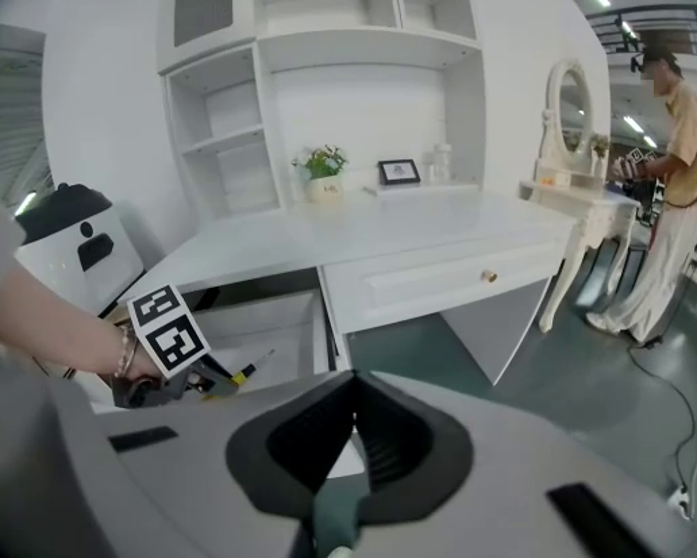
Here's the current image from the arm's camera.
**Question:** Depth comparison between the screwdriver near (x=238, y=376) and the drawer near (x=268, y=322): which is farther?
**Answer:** It's the drawer.

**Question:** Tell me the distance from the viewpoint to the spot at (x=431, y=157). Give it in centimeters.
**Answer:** Looks like 75.9 cm.

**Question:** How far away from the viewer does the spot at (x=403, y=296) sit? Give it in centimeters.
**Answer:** Depth: 34.0 cm.

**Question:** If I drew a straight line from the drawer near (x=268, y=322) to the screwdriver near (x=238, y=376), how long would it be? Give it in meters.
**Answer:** About 0.143 m apart.

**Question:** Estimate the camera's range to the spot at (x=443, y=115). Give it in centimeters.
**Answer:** Somewhere near 66.4 cm.

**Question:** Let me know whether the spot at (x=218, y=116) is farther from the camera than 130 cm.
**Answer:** No.

